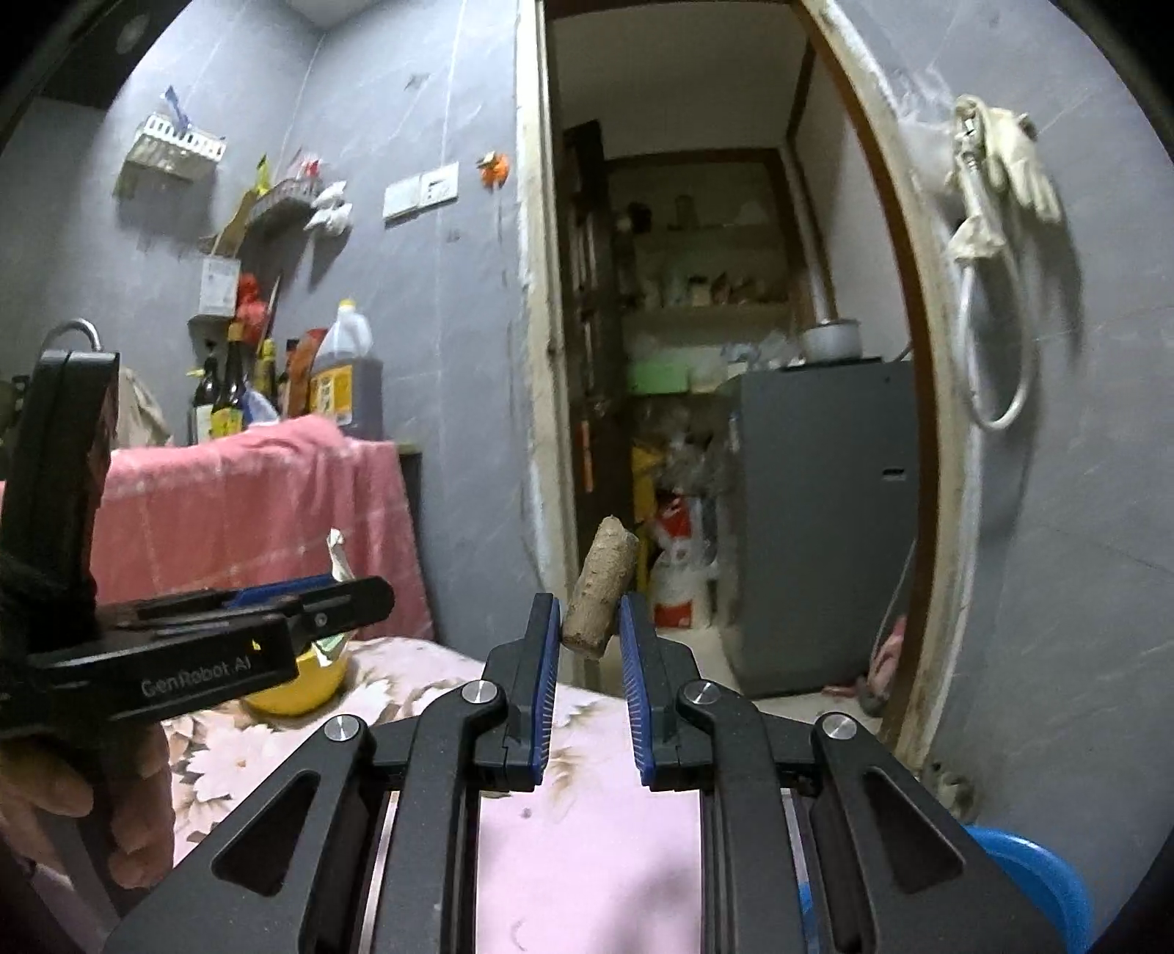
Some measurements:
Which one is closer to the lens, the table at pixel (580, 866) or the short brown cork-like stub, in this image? The nearer to the camera, of the table and the short brown cork-like stub, is the short brown cork-like stub.
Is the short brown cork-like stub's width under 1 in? yep
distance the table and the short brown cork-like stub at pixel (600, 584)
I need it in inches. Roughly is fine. The actual distance between the table and the short brown cork-like stub is close to 7 in.
